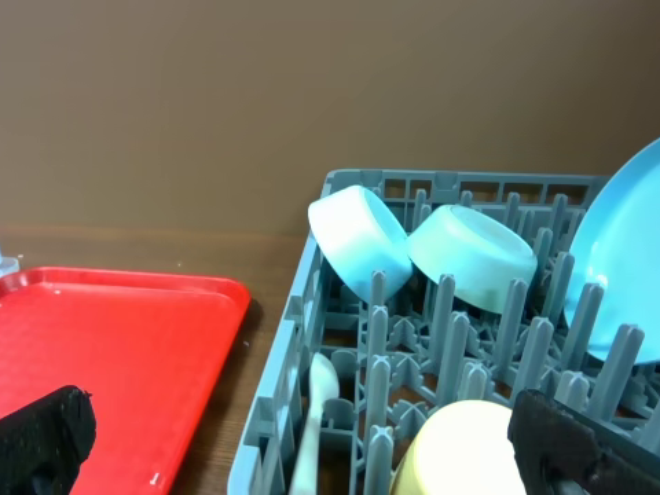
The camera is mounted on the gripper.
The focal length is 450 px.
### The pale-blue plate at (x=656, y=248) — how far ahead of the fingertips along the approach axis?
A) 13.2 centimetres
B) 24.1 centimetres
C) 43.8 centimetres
B

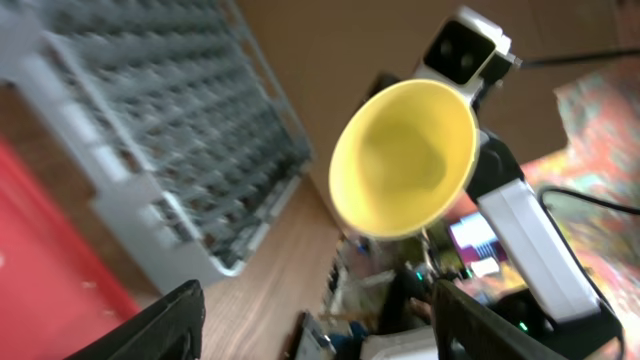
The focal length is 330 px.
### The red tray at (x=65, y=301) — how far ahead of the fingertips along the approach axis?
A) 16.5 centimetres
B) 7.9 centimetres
A

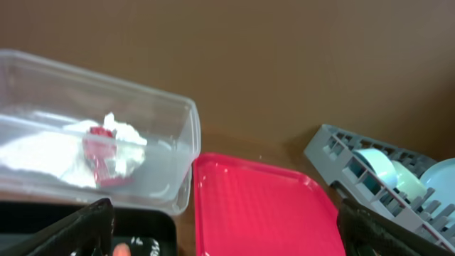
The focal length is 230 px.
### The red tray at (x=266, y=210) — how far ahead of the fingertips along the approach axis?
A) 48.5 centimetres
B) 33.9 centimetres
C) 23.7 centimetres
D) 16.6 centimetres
C

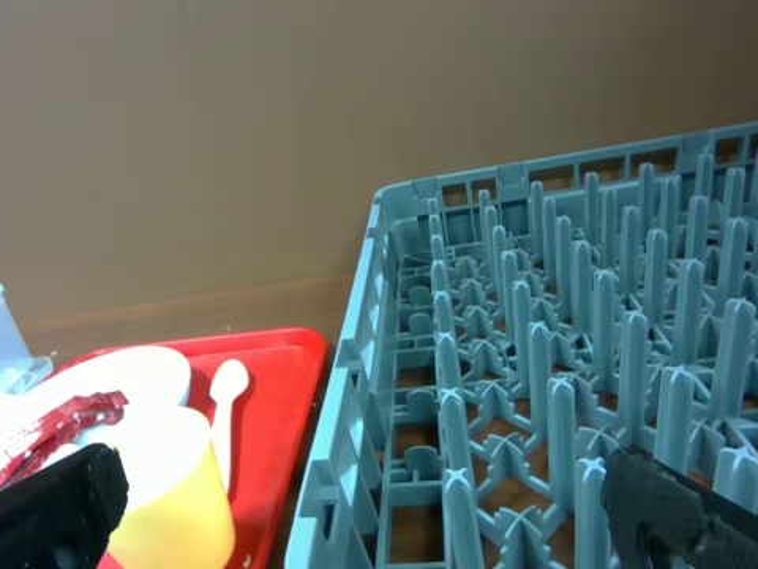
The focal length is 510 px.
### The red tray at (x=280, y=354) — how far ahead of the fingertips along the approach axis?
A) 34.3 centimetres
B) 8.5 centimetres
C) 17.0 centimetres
A

